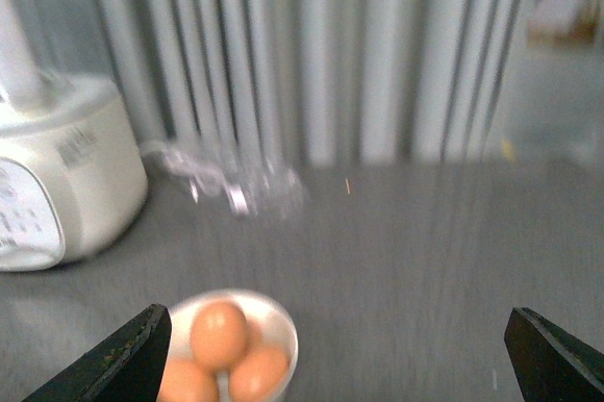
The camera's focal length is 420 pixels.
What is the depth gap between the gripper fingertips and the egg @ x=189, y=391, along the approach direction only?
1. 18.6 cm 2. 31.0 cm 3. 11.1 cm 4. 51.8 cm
3.
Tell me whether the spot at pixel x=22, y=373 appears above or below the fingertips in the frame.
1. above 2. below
2.
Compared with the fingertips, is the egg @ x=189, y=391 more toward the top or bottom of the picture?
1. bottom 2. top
1.
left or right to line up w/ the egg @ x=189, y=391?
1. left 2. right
1.
